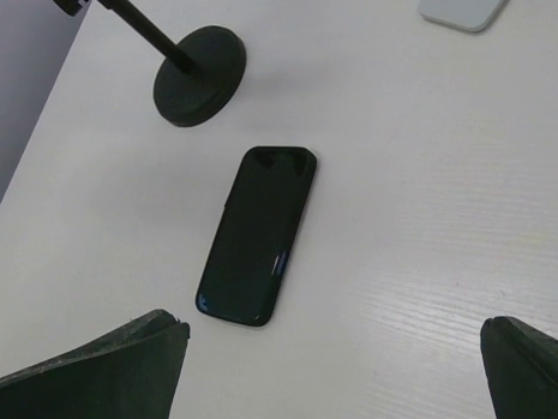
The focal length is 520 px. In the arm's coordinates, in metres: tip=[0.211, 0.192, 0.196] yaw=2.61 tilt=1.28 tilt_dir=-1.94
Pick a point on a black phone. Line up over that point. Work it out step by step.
Black phone: at (250, 251)
Going straight down, the gripper lands at: (490, 396)
Offset right in the image ≈ -0.178 m
Offset up in the image ≈ 0.121 m
Image right, in the arm's axes = (cos(yaw), sin(yaw)) = (cos(2.61), sin(2.61)) = (-0.862, 0.507)
Image up, in the arm's axes = (-sin(yaw), cos(yaw)) = (-0.507, -0.862)
Move = offset right · image right + offset up · image up = -0.178 · (-0.862, 0.507) + 0.121 · (-0.507, -0.862) = (0.092, -0.195) m
Target = tip + move = (0.211, 0.192) + (0.092, -0.195) = (0.303, -0.003) m
Distance to move = √(0.092² + (-0.195)²) = 0.216 m
Lined up before moving (within 0.02 m)? 0.216 ≥ 0.02, so no
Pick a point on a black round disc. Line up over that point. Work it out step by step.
Black round disc: at (190, 95)
Going straight down, the gripper lands at: (490, 396)
Offset right in the image ≈ -0.261 m
Offset up in the image ≈ 0.300 m
Image right, in the arm's axes = (cos(yaw), sin(yaw)) = (cos(2.61), sin(2.61)) = (-0.862, 0.507)
Image up, in the arm's axes = (-sin(yaw), cos(yaw)) = (-0.507, -0.862)
Move = offset right · image right + offset up · image up = -0.261 · (-0.862, 0.507) + 0.300 · (-0.507, -0.862) = (0.073, -0.391) m
Target = tip + move = (0.211, 0.192) + (0.073, -0.391) = (0.284, -0.199) m
Distance to move = √(0.073² + (-0.391)²) = 0.398 m
Lined up before moving (within 0.02 m)? 0.398 ≥ 0.02, so no
